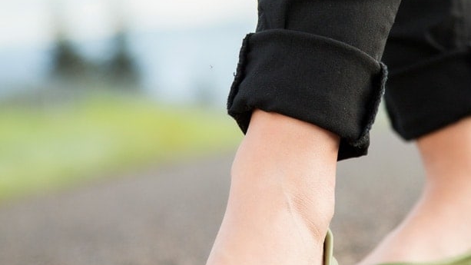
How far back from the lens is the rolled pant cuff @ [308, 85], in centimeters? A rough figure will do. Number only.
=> 112
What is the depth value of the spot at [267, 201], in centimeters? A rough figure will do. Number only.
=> 113
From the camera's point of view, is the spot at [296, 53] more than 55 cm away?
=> Yes.
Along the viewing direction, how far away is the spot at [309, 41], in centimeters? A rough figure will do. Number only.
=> 112
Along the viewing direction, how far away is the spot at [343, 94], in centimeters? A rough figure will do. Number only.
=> 113
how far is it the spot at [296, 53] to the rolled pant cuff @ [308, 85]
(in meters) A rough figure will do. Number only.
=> 0.03
